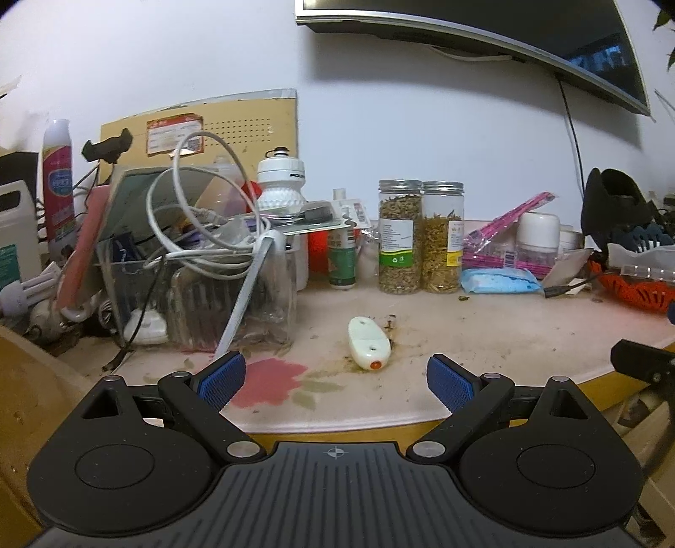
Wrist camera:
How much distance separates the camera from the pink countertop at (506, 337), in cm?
Close to 26.3 centimeters.

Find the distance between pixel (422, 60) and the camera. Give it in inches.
18.7 inches or so.

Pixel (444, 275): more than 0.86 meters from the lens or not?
No.

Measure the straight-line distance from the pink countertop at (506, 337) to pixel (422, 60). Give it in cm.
About 52.6 centimeters, straight-line.

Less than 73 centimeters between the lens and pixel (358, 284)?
Yes.

